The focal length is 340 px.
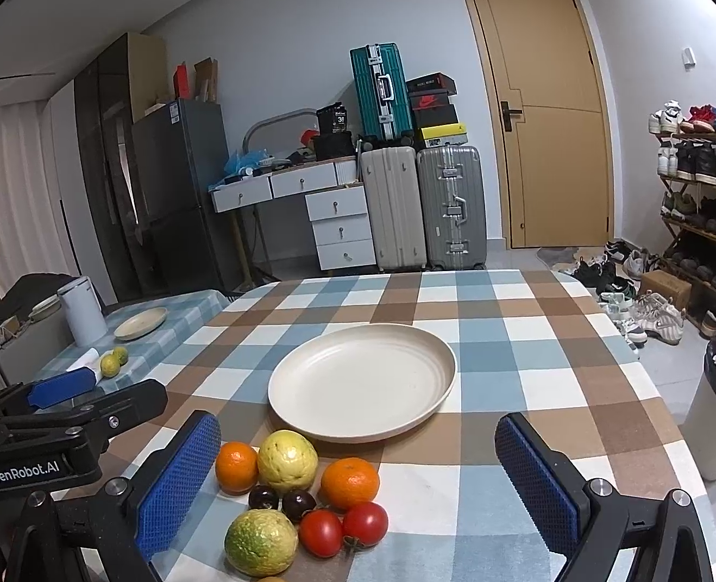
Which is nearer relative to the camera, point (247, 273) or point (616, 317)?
point (616, 317)

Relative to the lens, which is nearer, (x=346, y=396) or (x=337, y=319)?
(x=346, y=396)

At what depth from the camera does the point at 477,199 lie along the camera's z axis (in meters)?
1.711

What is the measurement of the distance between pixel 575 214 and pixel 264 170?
2188 millimetres

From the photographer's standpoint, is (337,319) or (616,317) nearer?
(337,319)

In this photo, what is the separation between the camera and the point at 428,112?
1.718 meters

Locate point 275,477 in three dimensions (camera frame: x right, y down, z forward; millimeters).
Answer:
(-62, 136, 212)

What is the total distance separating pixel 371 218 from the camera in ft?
6.215

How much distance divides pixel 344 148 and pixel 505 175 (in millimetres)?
1131

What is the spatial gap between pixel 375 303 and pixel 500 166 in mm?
1996

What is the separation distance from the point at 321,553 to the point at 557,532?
0.171m

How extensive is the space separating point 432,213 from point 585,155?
1.379 meters

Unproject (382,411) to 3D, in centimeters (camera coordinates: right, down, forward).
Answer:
(2.4, 11.6, 30.8)

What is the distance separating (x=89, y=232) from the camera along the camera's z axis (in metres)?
2.338

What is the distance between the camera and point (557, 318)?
417 millimetres

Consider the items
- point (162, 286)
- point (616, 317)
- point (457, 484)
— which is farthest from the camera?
point (162, 286)

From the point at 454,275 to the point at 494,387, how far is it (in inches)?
13.68

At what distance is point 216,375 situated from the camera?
16.69 inches

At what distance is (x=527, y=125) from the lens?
1.905 metres

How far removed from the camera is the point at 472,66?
1.820 metres

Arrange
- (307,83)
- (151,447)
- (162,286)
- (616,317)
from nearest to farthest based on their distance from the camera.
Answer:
(151,447), (616,317), (307,83), (162,286)

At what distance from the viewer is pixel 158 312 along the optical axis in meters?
0.972

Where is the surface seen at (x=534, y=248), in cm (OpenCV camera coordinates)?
(131.2, -34.5, 223.1)
